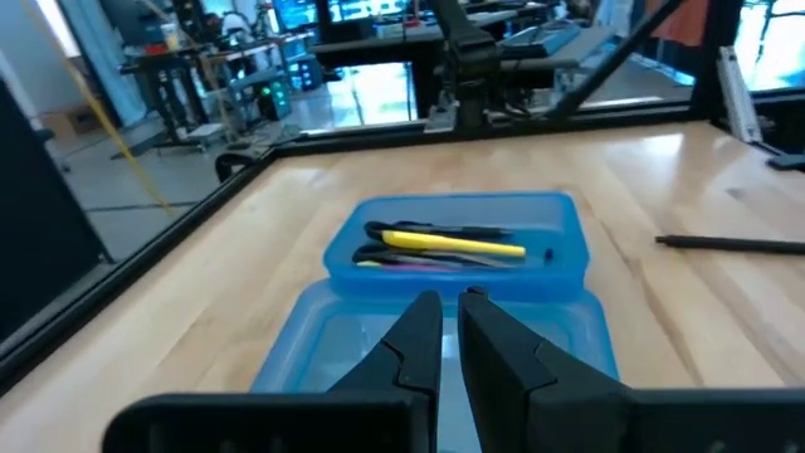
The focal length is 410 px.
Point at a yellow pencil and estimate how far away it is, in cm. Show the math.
Position in the image: (454, 243)
Endpoints: (383, 238), (524, 252)
Size in the image = √((524 − 383)² + (252 − 238)²) = 142 px
Actual size ≈ 13.3 cm
Depth = focal length × actual size / size in the image = 410 × 13.3 / 142 = 38.4 cm
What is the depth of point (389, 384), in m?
0.06
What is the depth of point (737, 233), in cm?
36.6
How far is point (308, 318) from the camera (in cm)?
31.5
